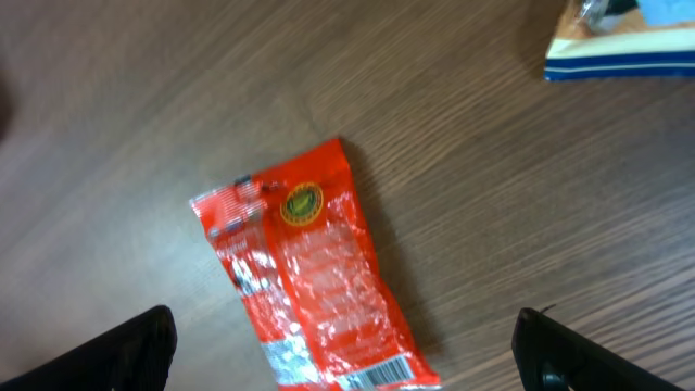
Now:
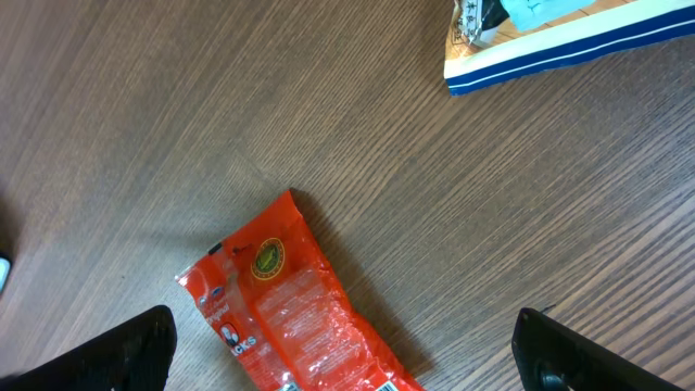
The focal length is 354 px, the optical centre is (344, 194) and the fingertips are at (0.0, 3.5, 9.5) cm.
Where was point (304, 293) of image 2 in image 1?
[334, 248]
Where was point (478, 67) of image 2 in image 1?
[587, 54]
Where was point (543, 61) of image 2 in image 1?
[656, 64]
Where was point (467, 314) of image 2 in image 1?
[493, 305]
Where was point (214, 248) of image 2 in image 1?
[241, 179]
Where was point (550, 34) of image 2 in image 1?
[681, 35]
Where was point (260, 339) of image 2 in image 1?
[273, 284]
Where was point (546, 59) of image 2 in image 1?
[661, 63]
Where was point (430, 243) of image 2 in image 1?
[474, 227]
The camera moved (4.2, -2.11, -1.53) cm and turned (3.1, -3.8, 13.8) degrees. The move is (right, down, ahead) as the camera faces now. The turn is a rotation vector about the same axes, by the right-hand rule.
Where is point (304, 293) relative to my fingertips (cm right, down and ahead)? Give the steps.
Match in image 1: (334, 248)
Lens distortion: small
With the camera's turn undone = (334, 248) rotated by (-3.1, 3.8, -13.8) degrees = (373, 266)
Shift in x = 373 - 304 = 69 px
Pixels from centre = 373 - 344 = 29 px
Depth = (focal length * move right - pixels from centre * move ahead) / shift = (354 * 4.2 - 29 * (-1.53)) / 69 = (1486.8 - (-44.37)) / 69 = 1531.17 / 69 = 22.2 cm
Right of the camera = (x - centre x) * depth / focal length = (304 - 344) * 22.2 / 354 = -2.5 cm
Down from the camera = (y - centre y) * depth / focal length = (293 - 194) * 22.2 / 354 = 6.2 cm
From the fingertips = (right, down, depth) - fingertips = (-2.5, 6.2, 22.2) - (0.0, 3.5, 9.5) = (-2.5, 2.7, 12.7) cm
Between the fingers? no
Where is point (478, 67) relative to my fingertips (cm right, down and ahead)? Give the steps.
Match in image 1: (587, 54)
Lens distortion: small
With the camera's turn undone = (587, 54) rotated by (-3.1, 3.8, -13.8) degrees = (577, 12)
Shift in x = 577 - 478 = 99 px
Pixels from centre = 577 - 344 = 233 px
Depth = (focal length * move right - pixels from centre * move ahead) / shift = (354 * 4.2 - 233 * (-1.53)) / 99 = (1486.8 - (-356.49)) / 99 = 1843.29 / 99 = 18.6 cm
Right of the camera ≈ 7.2 cm
Down from the camera ≈ -6.8 cm
From the fingertips = (right, down, depth) - fingertips = (7.2, -6.8, 18.6) - (0.0, 3.5, 9.5) = (7.2, -10.3, 9.1) cm
Between the fingers? no
